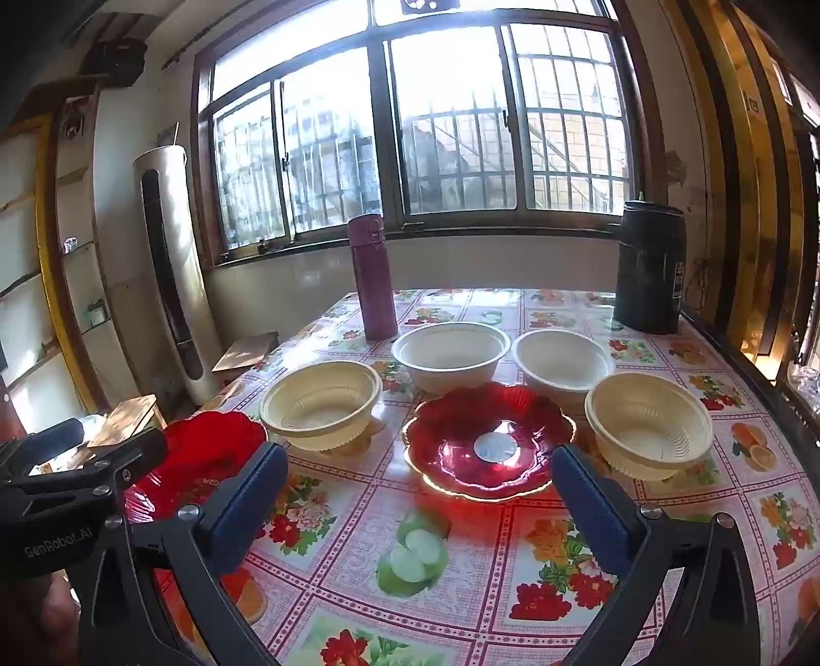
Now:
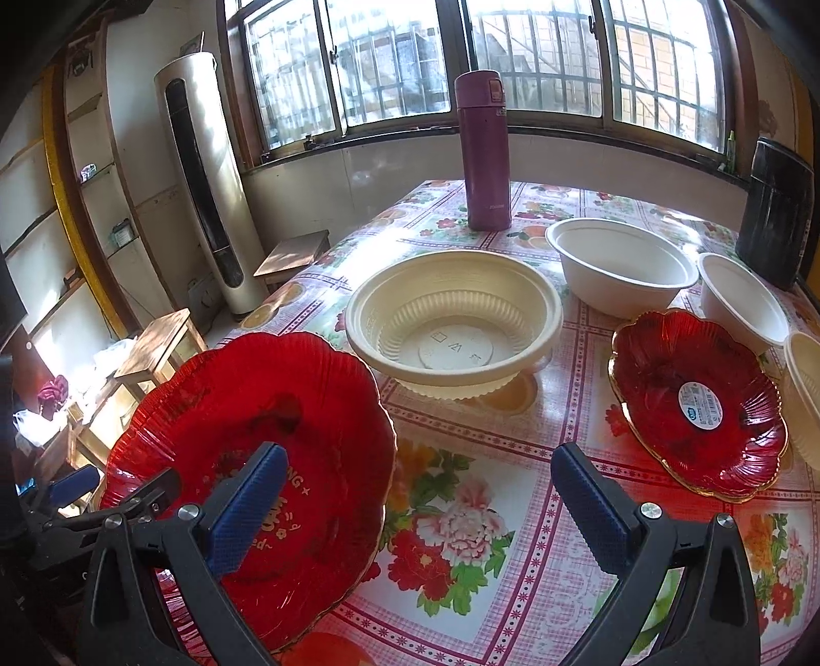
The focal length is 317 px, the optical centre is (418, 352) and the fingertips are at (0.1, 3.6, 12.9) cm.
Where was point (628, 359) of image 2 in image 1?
[427, 422]
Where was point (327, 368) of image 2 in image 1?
[250, 434]
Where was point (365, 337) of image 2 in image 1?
[269, 416]
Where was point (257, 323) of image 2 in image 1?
[212, 407]
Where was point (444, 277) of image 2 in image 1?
[324, 379]
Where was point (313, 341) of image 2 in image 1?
[240, 417]
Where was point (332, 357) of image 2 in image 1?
[250, 426]
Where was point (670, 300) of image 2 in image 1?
[490, 374]
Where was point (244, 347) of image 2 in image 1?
[201, 421]
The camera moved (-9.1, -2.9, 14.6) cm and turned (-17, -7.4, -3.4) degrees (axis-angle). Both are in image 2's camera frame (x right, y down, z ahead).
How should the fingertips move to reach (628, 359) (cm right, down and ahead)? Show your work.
Same point in image 1: (427, 422)
Lens distortion: too large to triangulate
Depth ≈ 17.8 cm
Right of the camera ≈ 14.0 cm
Down from the camera ≈ 0.5 cm
Offset = (right, down, depth) - fingertips = (14.0, 0.5, 17.8) - (0.1, 3.6, 12.9) = (13.9, -3.1, 4.9) cm
If I closed now, would that point be between the fingertips? no
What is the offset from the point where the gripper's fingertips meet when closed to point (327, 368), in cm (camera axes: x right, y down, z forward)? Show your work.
Same point in image 1: (250, 434)
Lens distortion: too large to triangulate
Depth ≈ 18.9 cm
Right of the camera ≈ -5.6 cm
Down from the camera ≈ 0.9 cm
Offset = (right, down, depth) - fingertips = (-5.6, 0.9, 18.9) - (0.1, 3.6, 12.9) = (-5.7, -2.7, 6.0) cm
If I closed now, would that point be between the fingertips? no
